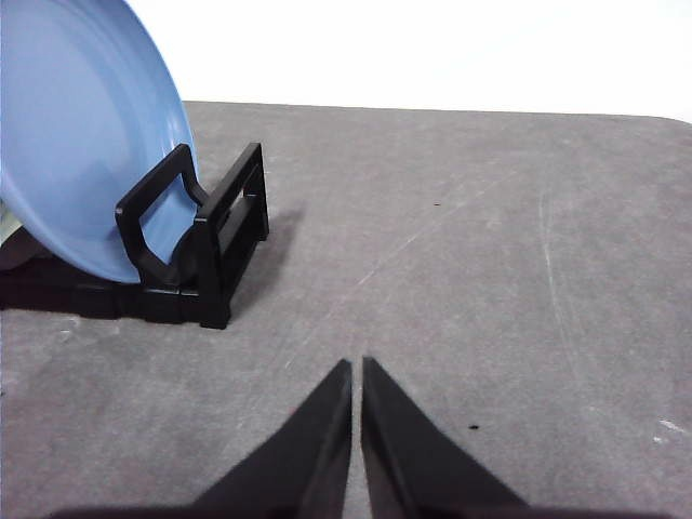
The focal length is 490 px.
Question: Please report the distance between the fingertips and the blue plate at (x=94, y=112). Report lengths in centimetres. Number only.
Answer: 29.0

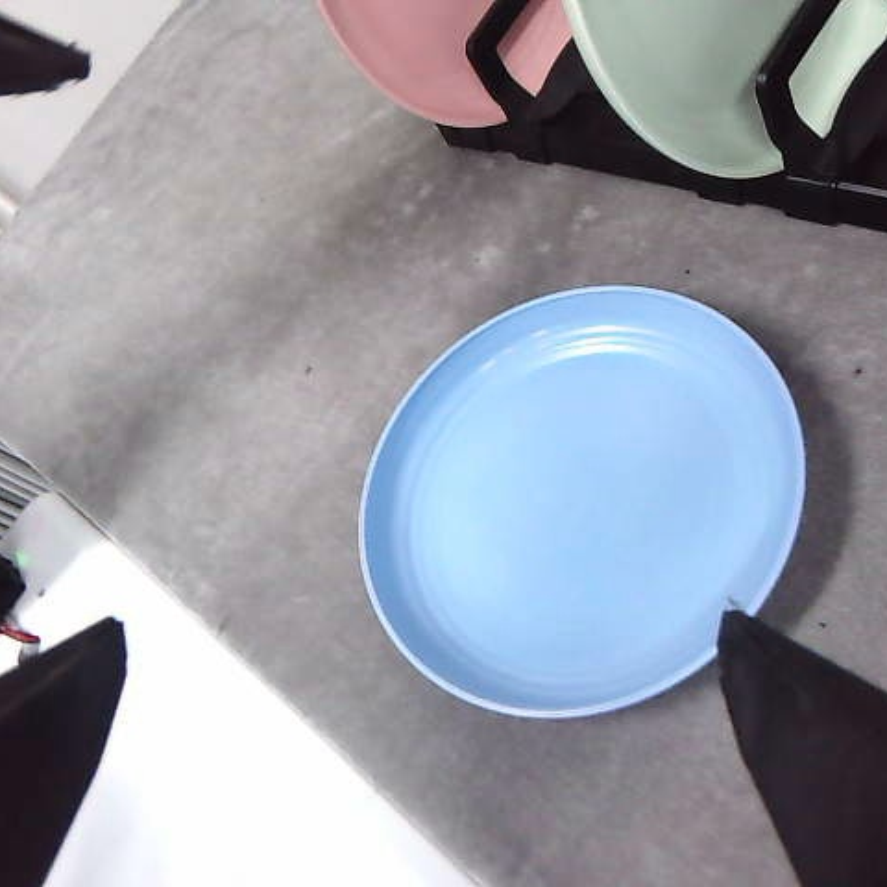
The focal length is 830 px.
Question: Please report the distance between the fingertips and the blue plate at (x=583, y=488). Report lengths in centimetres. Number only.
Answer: 25.9

